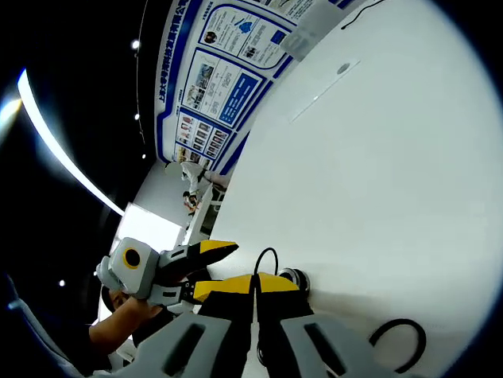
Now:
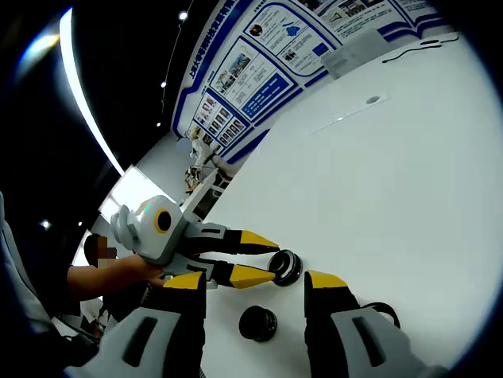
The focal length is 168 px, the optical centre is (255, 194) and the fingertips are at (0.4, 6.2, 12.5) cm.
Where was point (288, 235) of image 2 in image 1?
[286, 245]
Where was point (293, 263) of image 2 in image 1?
[295, 279]
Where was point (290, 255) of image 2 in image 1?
[290, 272]
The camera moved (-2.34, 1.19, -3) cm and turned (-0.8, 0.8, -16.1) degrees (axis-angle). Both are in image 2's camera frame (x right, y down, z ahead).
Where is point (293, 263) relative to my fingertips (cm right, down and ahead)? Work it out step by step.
Same point in image 1: (295, 279)
Lens distortion: too large to triangulate
Depth ~ 16.7 cm
Right of the camera ~ 4.1 cm
Down from the camera ~ 7.3 cm
Offset = (right, down, depth) - fingertips = (4.1, 7.3, 16.7) - (0.4, 6.2, 12.5) = (3.7, 1.1, 4.2) cm
Between the fingers? no
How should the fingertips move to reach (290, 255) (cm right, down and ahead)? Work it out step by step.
Same point in image 1: (290, 272)
Lens distortion: too large to triangulate
Depth ~ 17.7 cm
Right of the camera ~ 4.0 cm
Down from the camera ~ 6.7 cm
Offset = (right, down, depth) - fingertips = (4.0, 6.7, 17.7) - (0.4, 6.2, 12.5) = (3.6, 0.5, 5.2) cm
Between the fingers? no
